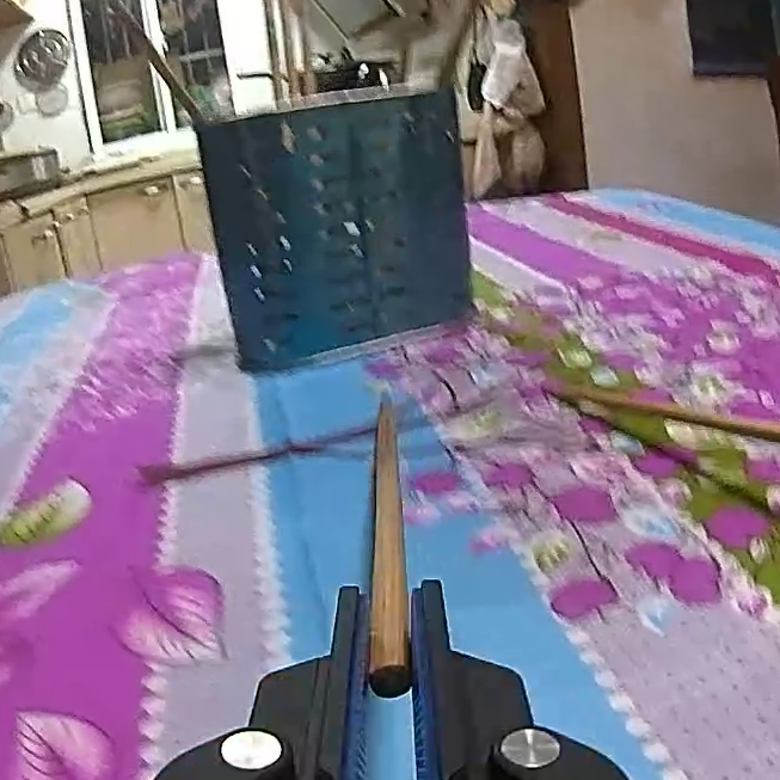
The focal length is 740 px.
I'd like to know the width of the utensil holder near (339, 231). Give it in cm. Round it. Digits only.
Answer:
14
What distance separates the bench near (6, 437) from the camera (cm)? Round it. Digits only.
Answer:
37
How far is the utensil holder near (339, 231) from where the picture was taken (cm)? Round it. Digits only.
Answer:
38
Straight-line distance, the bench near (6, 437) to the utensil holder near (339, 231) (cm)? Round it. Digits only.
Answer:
22
